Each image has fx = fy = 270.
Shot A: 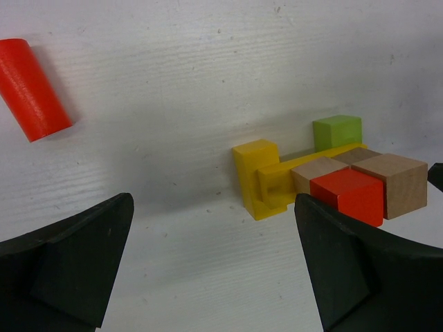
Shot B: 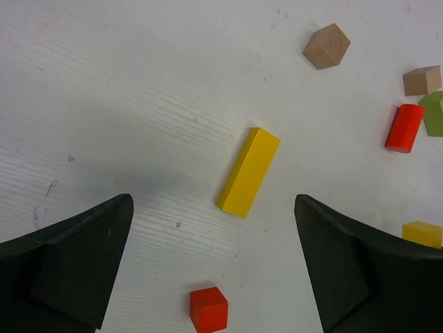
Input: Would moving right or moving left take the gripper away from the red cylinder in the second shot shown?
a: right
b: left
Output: b
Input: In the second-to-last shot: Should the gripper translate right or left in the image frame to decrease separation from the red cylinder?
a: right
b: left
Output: b
